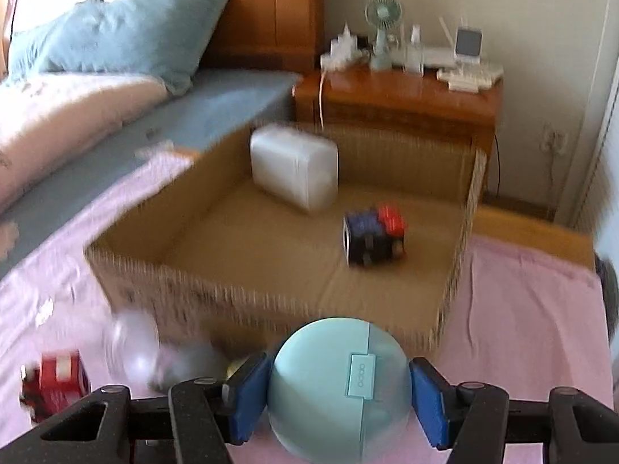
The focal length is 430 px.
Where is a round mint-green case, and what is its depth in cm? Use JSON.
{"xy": [338, 391], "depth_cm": 11.8}
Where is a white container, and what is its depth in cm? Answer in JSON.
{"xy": [295, 175], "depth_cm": 38.5}
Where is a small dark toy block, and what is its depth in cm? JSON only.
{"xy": [375, 236], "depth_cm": 32.2}
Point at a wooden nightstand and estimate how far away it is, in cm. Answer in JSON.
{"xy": [400, 97], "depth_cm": 87.7}
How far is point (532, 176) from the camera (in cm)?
125.5
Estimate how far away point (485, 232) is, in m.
0.404
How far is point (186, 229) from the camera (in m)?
0.377
